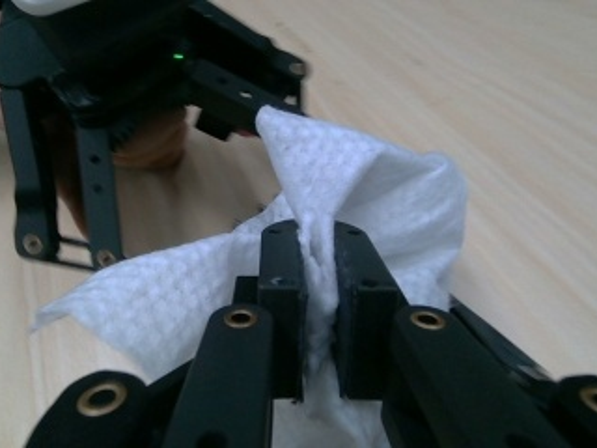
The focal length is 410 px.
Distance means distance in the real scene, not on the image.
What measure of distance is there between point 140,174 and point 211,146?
0.144 ft

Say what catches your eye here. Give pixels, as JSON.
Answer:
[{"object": "white wipe", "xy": [342, 208]}]

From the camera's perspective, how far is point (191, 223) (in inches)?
7.88

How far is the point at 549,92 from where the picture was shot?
255mm

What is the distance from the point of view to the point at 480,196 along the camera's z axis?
7.98 inches

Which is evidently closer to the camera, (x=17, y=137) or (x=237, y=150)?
(x=17, y=137)

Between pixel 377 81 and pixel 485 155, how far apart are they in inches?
3.53

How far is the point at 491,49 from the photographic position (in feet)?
0.95

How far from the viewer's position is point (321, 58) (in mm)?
293

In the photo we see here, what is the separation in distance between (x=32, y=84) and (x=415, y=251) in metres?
0.13

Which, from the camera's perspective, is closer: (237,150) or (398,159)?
(398,159)

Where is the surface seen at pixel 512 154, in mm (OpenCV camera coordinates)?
(112, -37, 221)

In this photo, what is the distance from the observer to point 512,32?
0.30m

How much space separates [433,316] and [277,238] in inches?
1.47

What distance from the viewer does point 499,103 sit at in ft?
0.82

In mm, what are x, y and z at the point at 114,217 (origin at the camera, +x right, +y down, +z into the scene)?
(-62, -2, 132)

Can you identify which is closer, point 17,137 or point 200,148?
point 17,137

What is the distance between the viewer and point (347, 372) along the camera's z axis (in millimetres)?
74
